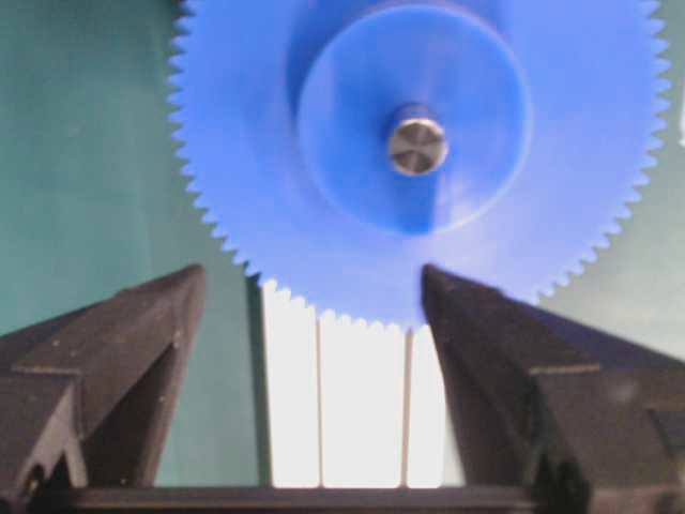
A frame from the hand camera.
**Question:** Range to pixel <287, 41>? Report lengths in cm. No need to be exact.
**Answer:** It's roughly 16 centimetres from the lens.

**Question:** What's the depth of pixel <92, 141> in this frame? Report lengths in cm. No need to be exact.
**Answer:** Approximately 26 centimetres.

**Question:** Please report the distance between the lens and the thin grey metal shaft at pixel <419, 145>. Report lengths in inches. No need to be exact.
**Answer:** 6 inches, roughly.

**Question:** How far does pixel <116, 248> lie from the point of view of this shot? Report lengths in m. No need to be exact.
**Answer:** Somewhere near 0.28 metres.

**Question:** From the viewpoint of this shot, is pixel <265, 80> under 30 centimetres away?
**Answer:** yes

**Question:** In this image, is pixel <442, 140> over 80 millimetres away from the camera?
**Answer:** yes

